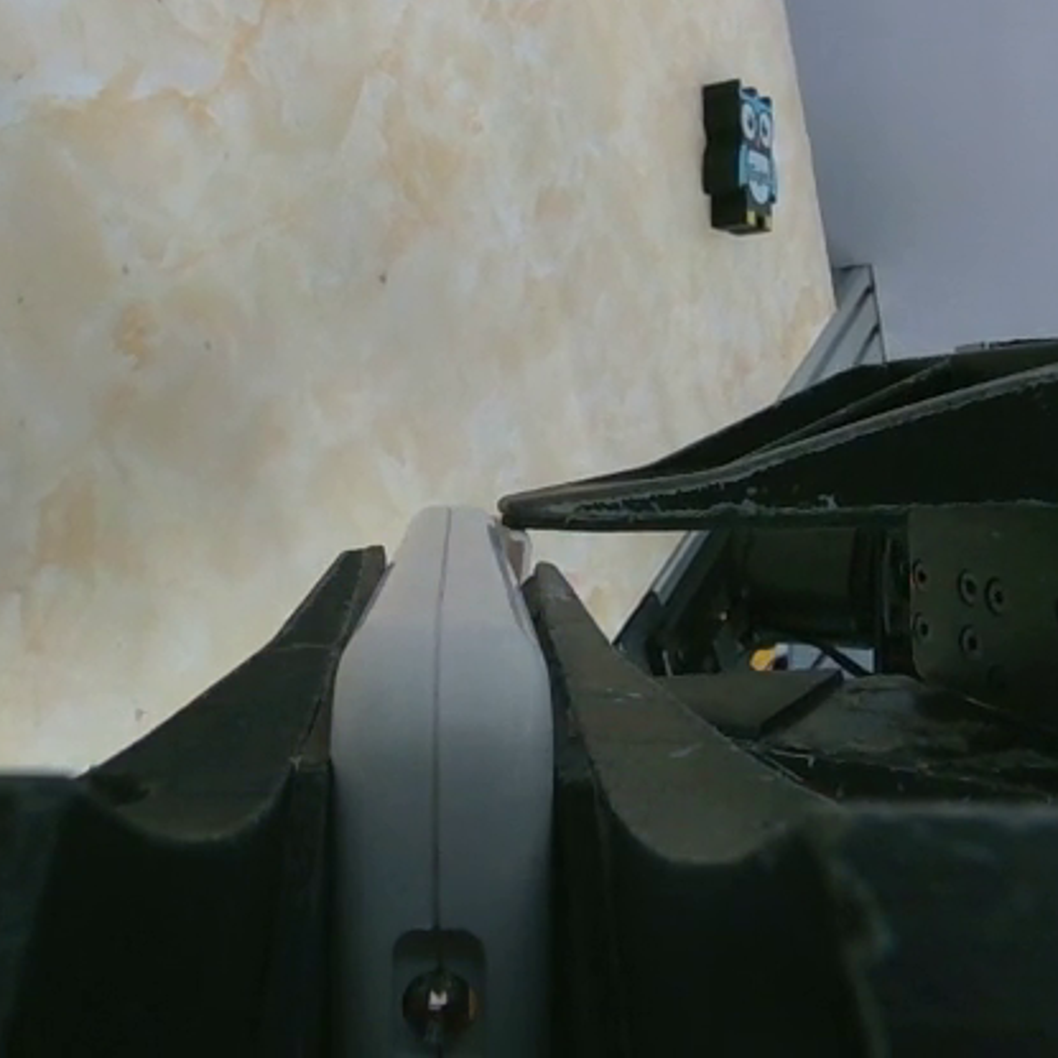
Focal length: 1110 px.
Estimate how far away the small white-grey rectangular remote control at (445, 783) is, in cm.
8.2
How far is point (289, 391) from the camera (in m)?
0.303
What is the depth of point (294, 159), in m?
0.305
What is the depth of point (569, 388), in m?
0.429
